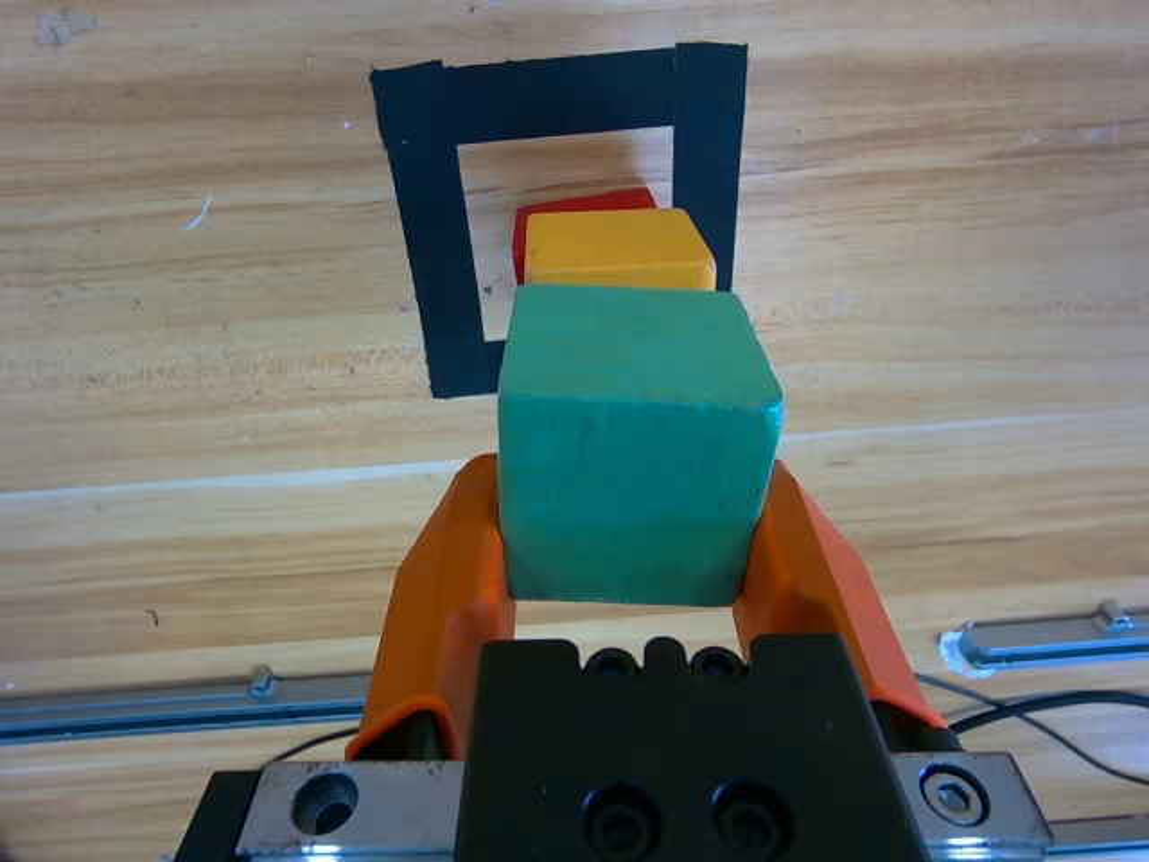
To make the teal-green cube located at (640, 395) as far from the camera as the yellow matte cube located at (613, 246), which way would the teal-green cube located at (640, 395) need to move, away from the camera or toward the camera? away from the camera
If the photo were a map with north at the top, would the teal-green cube located at (640, 395) be north of the yellow matte cube located at (613, 246)? no
With y measured downward from the top of the image, whose center has the lower y number, the yellow matte cube located at (613, 246) or the teal-green cube located at (640, 395)? the yellow matte cube
